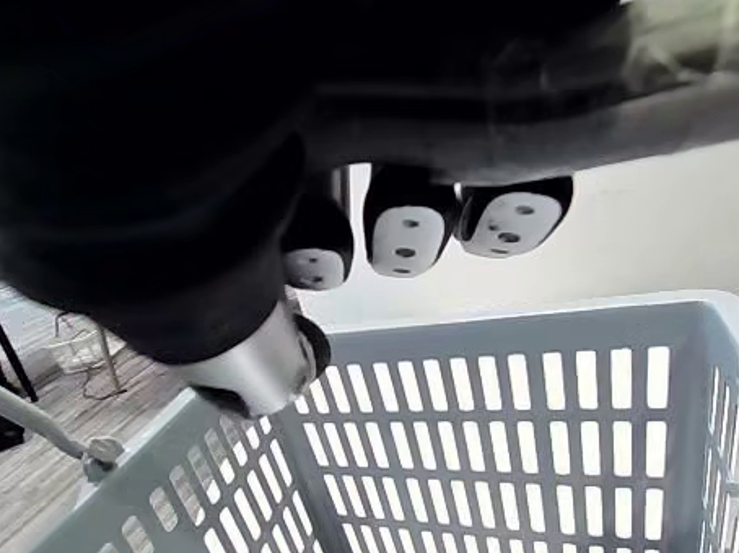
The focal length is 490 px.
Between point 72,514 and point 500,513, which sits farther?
point 500,513

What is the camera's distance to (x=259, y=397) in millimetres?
99

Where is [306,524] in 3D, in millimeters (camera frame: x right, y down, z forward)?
(-43, 172, 332)

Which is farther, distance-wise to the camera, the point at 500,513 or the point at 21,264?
the point at 500,513

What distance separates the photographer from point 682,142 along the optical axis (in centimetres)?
6.8

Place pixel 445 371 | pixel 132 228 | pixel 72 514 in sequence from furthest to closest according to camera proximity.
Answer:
pixel 445 371
pixel 72 514
pixel 132 228

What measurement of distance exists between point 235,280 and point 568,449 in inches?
9.97

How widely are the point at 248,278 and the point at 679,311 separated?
0.712ft

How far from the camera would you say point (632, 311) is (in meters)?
0.233

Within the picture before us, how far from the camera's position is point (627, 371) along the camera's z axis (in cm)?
24.4

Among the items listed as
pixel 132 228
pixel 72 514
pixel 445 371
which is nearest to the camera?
pixel 132 228

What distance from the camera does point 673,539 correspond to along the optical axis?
26.6 cm

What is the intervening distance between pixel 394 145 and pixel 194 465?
234 millimetres

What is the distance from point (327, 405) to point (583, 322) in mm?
154

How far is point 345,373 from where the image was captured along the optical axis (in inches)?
11.59

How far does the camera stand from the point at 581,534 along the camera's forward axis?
289 millimetres

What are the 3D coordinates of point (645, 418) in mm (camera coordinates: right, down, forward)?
(132, 69, 250)

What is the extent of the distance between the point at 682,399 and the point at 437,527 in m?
0.168

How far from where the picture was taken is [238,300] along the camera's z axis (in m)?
0.073

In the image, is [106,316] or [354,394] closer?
[106,316]

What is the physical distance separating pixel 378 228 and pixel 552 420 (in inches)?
8.45

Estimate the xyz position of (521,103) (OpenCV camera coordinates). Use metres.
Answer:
(0.019, -0.022, 0.066)

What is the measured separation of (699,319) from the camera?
22.4 cm
